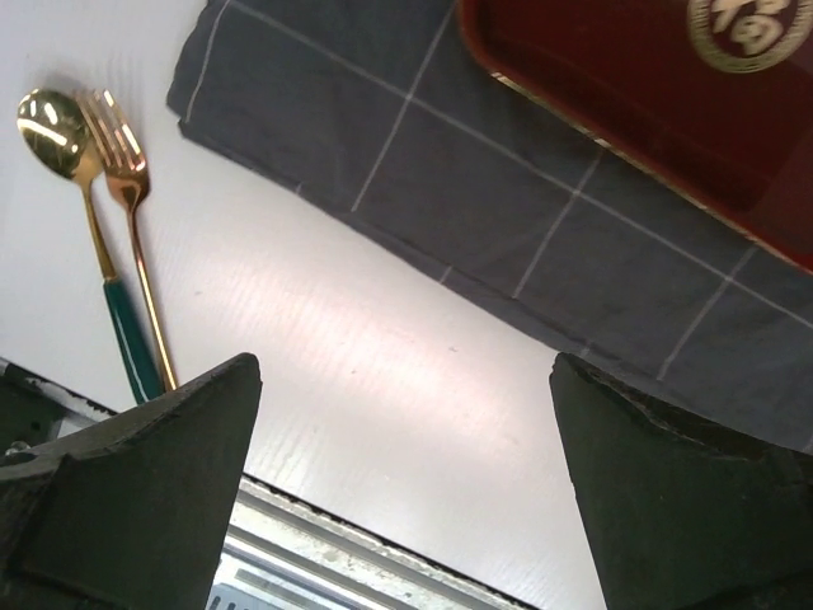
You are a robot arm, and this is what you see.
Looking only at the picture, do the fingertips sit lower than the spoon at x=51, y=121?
yes
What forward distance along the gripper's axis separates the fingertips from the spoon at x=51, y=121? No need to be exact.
15 centimeters
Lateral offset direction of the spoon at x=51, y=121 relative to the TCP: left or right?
left
